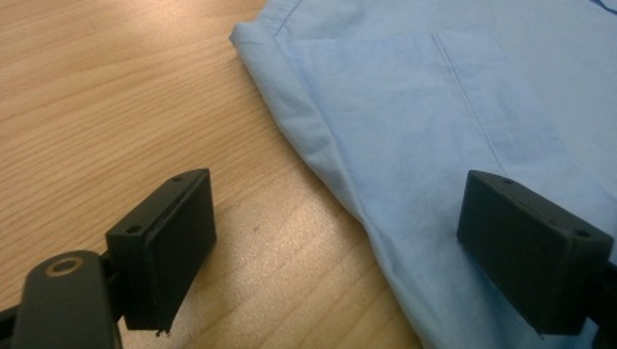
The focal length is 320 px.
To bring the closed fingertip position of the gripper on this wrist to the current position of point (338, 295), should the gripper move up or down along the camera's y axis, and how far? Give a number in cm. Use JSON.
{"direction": "down", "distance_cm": 2.9}

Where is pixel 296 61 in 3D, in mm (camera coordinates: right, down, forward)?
(-5, -45, 125)

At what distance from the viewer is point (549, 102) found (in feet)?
0.425

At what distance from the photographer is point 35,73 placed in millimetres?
136

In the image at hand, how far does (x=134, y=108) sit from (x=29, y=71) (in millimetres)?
54

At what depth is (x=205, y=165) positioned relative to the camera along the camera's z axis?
0.115 metres

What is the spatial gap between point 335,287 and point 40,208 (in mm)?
103

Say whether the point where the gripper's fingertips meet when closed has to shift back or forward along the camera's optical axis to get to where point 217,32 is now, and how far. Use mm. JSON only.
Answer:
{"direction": "forward", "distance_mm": 36}

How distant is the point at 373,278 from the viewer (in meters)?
0.097

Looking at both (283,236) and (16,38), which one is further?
(16,38)

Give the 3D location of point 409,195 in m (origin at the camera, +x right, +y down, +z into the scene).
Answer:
(0.031, 0.006, 0.097)

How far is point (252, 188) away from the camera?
0.364ft

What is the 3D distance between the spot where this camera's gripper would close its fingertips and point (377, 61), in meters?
0.058

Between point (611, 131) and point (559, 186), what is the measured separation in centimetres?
5.1

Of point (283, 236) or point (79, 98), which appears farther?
point (79, 98)

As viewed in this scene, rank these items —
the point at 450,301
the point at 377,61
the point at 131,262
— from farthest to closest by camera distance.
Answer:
the point at 377,61 > the point at 450,301 > the point at 131,262

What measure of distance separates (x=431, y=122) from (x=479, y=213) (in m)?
0.040

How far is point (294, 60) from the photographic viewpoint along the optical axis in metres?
0.126

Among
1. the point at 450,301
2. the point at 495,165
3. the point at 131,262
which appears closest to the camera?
the point at 131,262

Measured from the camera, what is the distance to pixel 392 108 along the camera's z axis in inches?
4.48

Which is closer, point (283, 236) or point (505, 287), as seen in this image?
point (505, 287)

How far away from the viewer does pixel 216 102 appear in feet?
0.423

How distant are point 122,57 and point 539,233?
16.5cm

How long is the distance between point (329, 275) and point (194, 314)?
0.041 meters

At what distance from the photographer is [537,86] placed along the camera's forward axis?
0.439 feet

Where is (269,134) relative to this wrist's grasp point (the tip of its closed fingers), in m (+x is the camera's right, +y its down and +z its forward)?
(-0.024, -0.023, 0.008)

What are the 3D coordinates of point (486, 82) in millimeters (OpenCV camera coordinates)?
(70, -37, 124)
